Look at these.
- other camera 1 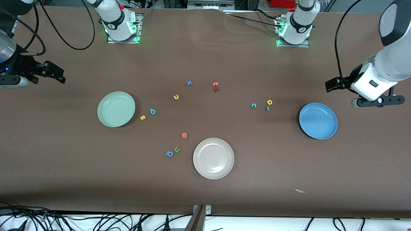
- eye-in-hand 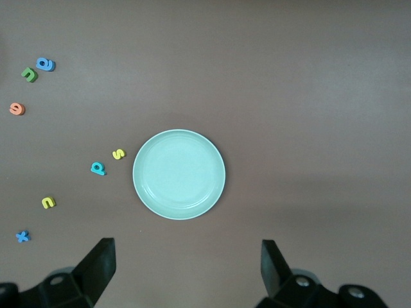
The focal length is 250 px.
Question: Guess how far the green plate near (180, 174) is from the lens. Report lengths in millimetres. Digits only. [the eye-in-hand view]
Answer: 553

